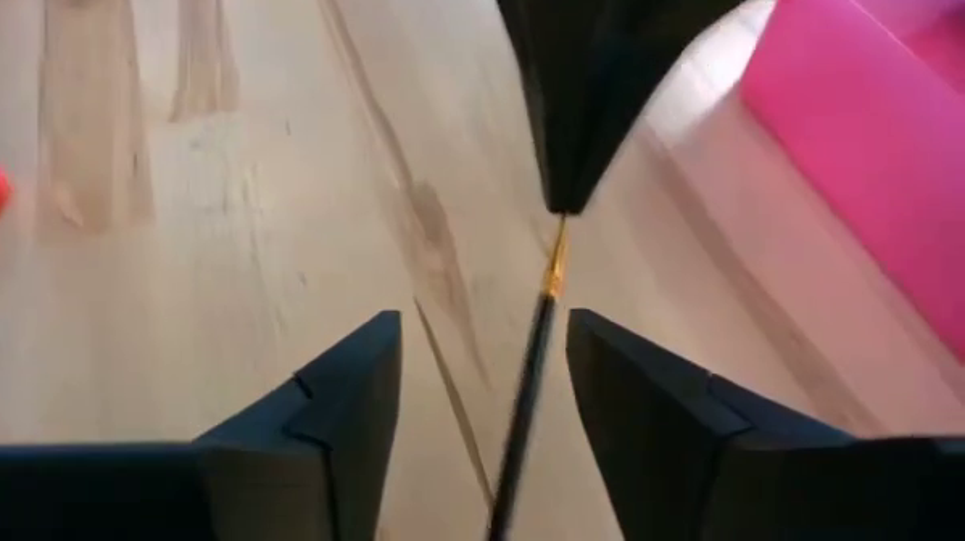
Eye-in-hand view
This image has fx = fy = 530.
fingers to the black handle @ (521,403) forward along the gripper's pointing direction:
5.3 centimetres
Aim at the black handle @ (521,403) image vertical direction:
down
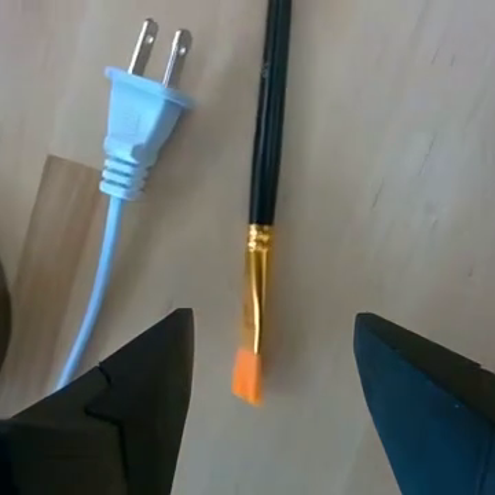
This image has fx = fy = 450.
fingers to the paintbrush @ (264,193) forward along the gripper's pointing direction:
4.2 centimetres
Aim at the paintbrush @ (264,193) image vertical direction:
up
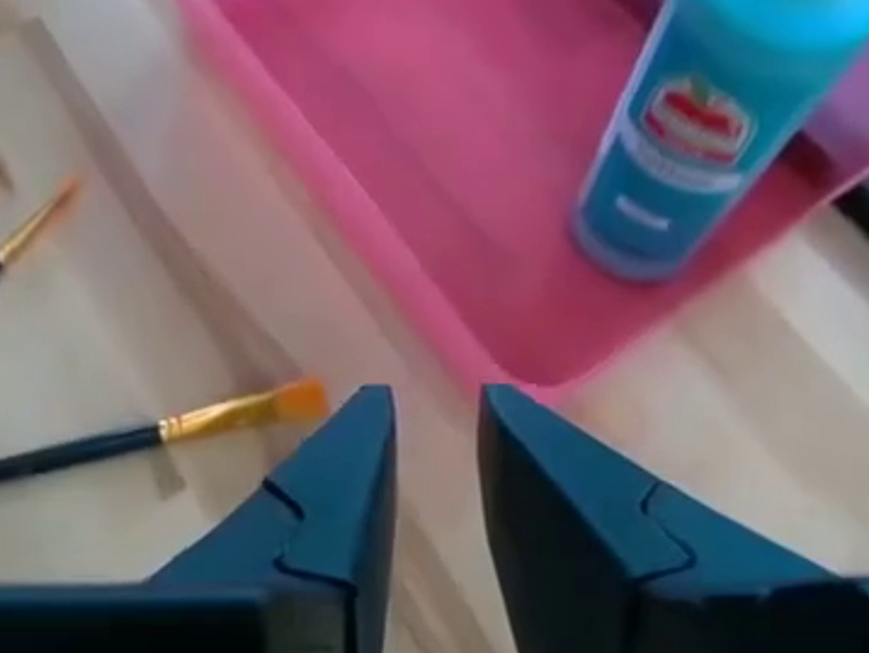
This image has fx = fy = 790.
fingers to the blue bottle @ (710,78) forward along the gripper's pointing direction:
11.4 centimetres
Aim at the blue bottle @ (710,78) image vertical direction:
up
